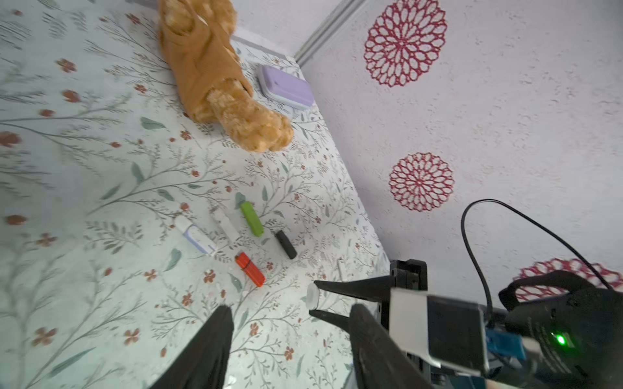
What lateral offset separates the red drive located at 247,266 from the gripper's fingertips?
7.5 centimeters left
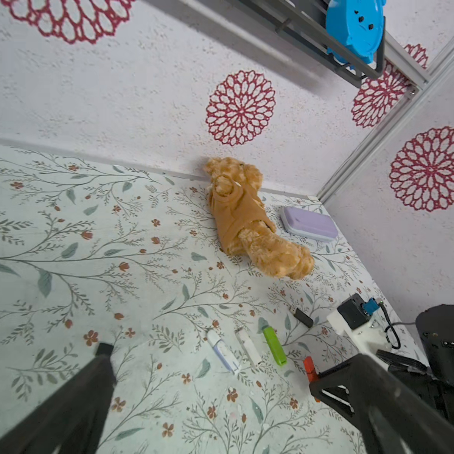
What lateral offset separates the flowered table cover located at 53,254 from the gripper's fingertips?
26.2 centimeters left
